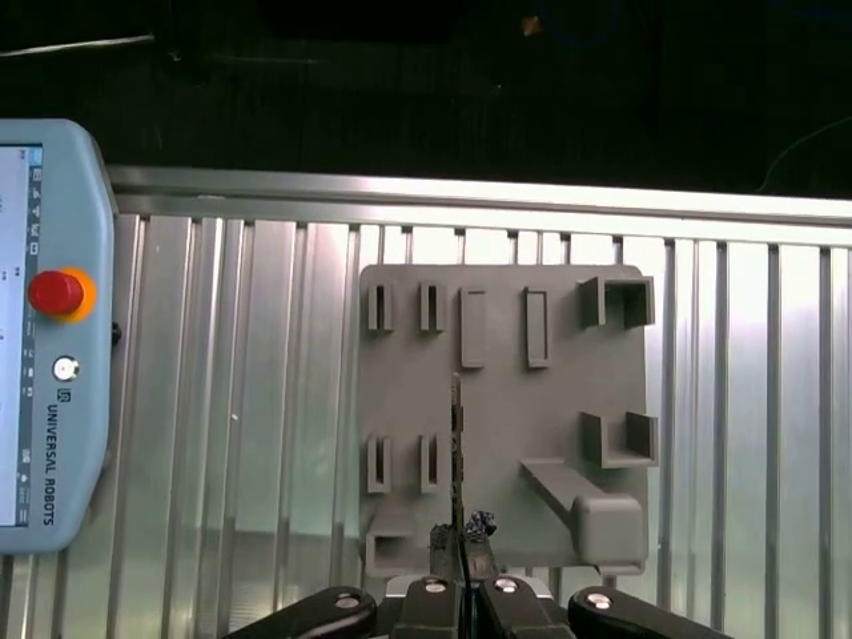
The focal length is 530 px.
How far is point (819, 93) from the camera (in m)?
1.24
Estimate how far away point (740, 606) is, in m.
0.38
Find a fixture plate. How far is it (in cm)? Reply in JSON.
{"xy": [506, 401], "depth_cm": 38.1}
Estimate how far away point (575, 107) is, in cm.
120.9
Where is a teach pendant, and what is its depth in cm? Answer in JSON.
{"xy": [53, 334], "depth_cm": 35.0}
